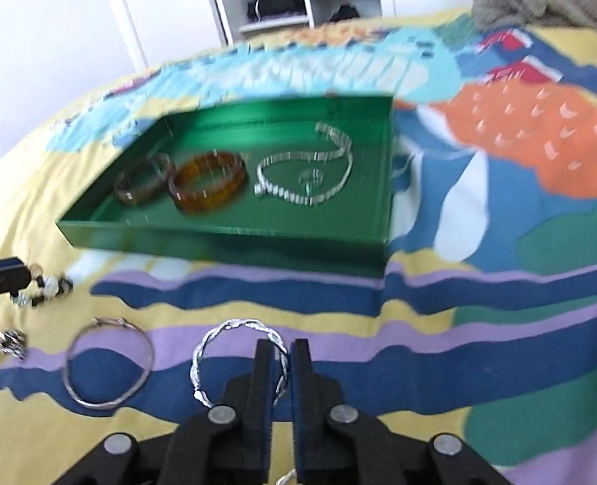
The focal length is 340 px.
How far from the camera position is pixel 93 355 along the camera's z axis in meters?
0.194

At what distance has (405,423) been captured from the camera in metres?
0.128

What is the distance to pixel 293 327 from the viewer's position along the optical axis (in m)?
0.190

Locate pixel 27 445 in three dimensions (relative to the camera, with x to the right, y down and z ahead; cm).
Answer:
(-18.8, 14.0, 14.5)

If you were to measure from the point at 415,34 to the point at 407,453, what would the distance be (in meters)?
0.836

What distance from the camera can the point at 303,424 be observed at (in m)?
0.076

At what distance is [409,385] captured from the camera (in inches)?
5.62

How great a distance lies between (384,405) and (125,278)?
0.208 metres

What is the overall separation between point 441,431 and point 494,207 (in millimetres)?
151

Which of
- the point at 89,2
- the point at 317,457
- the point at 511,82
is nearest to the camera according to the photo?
the point at 317,457

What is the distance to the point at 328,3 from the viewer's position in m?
1.350

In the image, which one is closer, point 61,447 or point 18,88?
point 61,447

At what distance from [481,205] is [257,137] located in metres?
0.249

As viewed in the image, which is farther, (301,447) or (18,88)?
(18,88)

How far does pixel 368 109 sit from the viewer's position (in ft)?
1.122

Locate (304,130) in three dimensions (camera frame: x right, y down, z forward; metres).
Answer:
(0.007, -0.122, 0.357)

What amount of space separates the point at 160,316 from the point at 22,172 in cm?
62.5

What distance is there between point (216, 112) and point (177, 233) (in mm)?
228

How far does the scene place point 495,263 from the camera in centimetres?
17.8

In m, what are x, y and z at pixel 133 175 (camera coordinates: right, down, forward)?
(-0.191, -0.079, 0.355)

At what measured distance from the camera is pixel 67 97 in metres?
1.672

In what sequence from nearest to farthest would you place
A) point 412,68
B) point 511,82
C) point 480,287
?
point 480,287, point 511,82, point 412,68

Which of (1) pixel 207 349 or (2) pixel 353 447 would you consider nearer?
(2) pixel 353 447
